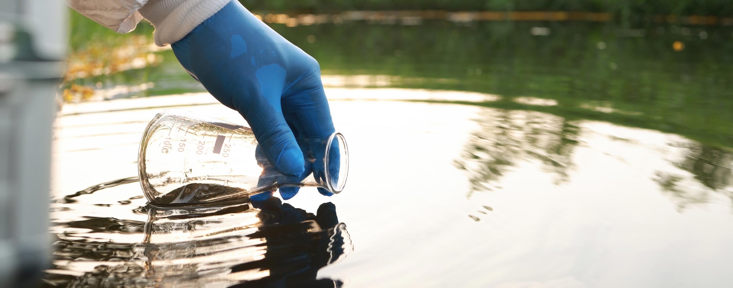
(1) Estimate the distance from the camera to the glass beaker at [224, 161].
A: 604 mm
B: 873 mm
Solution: A: 604 mm
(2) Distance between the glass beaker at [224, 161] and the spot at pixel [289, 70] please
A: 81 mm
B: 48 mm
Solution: A: 81 mm
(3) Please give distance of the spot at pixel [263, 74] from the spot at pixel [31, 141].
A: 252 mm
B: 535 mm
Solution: A: 252 mm
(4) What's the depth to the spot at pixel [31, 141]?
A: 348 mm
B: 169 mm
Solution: A: 348 mm
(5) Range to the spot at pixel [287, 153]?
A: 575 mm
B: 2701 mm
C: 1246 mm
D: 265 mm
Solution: A: 575 mm
